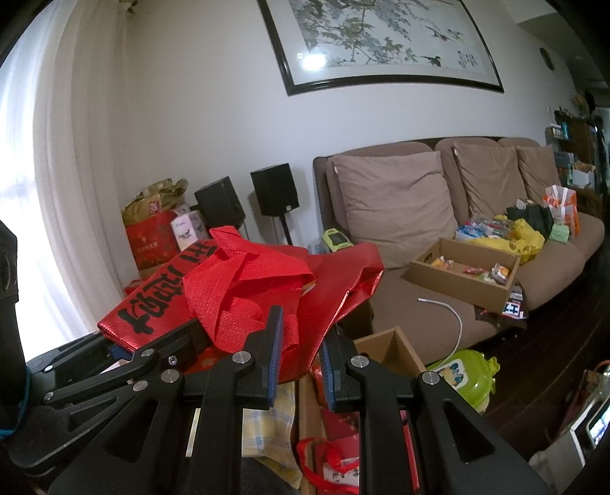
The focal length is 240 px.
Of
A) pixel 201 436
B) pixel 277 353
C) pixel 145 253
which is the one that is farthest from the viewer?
pixel 145 253

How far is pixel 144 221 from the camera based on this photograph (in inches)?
32.87

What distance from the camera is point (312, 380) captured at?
48.1cm

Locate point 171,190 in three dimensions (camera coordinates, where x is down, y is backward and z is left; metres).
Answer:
(-0.278, -0.906, 0.566)

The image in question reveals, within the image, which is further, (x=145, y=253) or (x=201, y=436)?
(x=145, y=253)

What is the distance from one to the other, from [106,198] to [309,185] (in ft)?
3.293

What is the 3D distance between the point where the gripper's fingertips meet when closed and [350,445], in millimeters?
262

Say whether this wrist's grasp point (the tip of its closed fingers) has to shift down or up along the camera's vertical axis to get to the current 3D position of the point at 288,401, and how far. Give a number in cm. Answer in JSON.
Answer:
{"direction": "down", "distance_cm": 20.7}

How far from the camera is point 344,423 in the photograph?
38.3 cm

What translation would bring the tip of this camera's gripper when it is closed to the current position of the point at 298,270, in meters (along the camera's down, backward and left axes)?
(-0.025, -0.019, 0.002)

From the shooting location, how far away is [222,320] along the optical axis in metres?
0.115

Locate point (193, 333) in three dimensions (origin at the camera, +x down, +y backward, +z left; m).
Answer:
(0.045, -0.116, 0.059)

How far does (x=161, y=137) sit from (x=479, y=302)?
5.353 feet

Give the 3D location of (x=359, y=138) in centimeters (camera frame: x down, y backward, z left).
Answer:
(-61.9, -113.3, -32.3)

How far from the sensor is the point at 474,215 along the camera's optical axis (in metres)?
0.934

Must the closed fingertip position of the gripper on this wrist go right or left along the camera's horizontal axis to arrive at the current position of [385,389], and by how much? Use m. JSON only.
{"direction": "right", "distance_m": 0.027}

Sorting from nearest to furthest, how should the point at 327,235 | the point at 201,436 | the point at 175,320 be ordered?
the point at 201,436 → the point at 175,320 → the point at 327,235

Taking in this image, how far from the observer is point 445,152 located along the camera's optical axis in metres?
0.970

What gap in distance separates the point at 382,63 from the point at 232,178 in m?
1.116

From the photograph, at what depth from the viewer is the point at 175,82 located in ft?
3.063

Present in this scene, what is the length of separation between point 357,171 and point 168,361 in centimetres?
98.6

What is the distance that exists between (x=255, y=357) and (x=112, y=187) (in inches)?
42.97

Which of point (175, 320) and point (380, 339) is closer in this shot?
point (175, 320)

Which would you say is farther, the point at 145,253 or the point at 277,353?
the point at 145,253

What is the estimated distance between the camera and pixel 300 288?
0.474 ft

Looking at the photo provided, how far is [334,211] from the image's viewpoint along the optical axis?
1.122m

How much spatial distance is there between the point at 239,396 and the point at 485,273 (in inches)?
35.04
